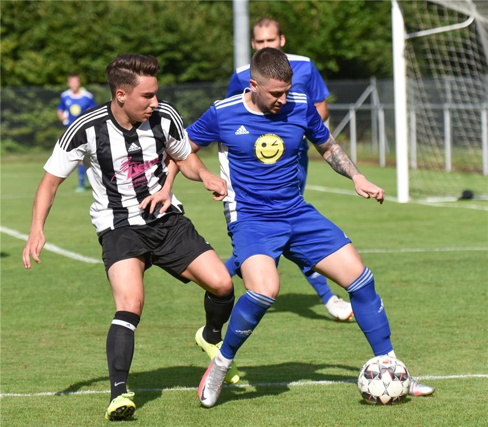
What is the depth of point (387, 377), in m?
9.64
